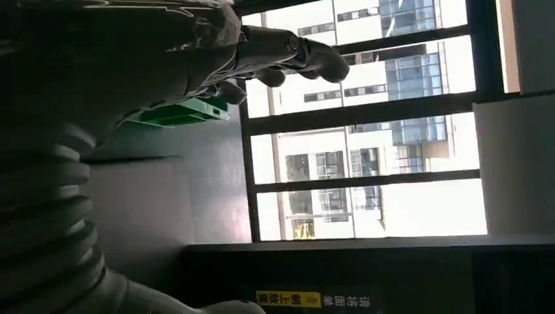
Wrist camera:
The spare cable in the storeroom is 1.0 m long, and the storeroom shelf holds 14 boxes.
Based on this photo, what's the distance between the yellow label near column 288, row 299 and the surface at column 529, row 229 in m? Roughly is fine. Answer in a sentence. Answer: Measured point to point, the yellow label near column 288, row 299 and the surface at column 529, row 229 are 2.0 m apart.
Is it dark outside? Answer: No, it is bright daylight outside.
Distance of the surface at column 380, row 290 from the lens in m? Roughly is fine. Answer in a sentence. Answer: From the viewpoint of this photo, the surface at column 380, row 290 is 0.4 m away.
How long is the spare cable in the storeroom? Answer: The spare cable in the storeroom is 1.0 m long.
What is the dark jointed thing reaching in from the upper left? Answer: It is a robotic hand with jointed fingers.
If I'm looking through this camera, how far away is the surface at column 537, row 215 in m? Roughly is fine. Answer in a sentence. Answer: In camera coordinates, the surface at column 537, row 215 has a depth of 1.7 m.
Depth-wise, the surface at column 499, row 109 or the yellow label near column 288, row 299: which comes first? Answer in a sentence. Answer: Looking at the surface at column 499, row 109 and the yellow label near column 288, row 299, the camera sits closer to the yellow label near column 288, row 299.
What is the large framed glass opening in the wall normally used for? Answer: Letting in daylight
